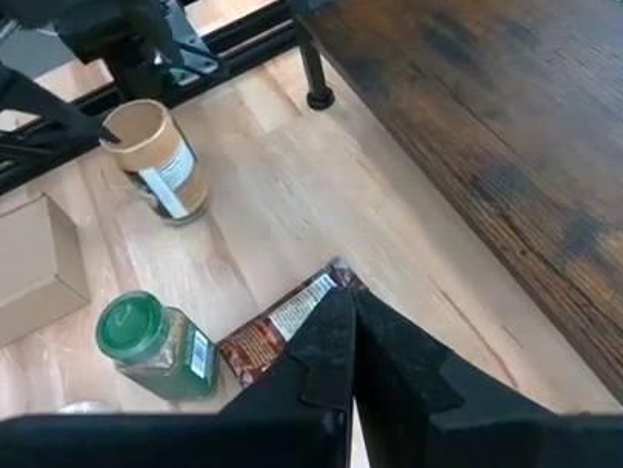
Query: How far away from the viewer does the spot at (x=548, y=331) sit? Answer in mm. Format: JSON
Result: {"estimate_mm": 363}
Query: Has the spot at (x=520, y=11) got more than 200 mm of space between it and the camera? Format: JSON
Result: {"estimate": true}
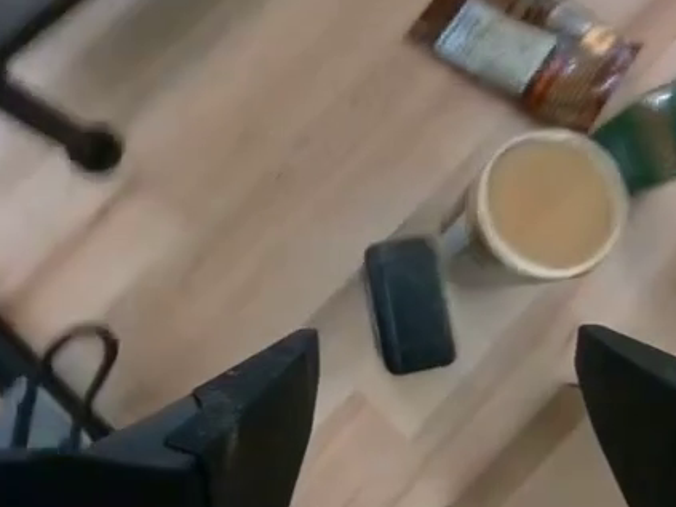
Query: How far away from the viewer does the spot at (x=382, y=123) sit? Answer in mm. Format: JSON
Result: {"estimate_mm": 313}
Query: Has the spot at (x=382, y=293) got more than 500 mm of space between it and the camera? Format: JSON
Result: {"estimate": false}
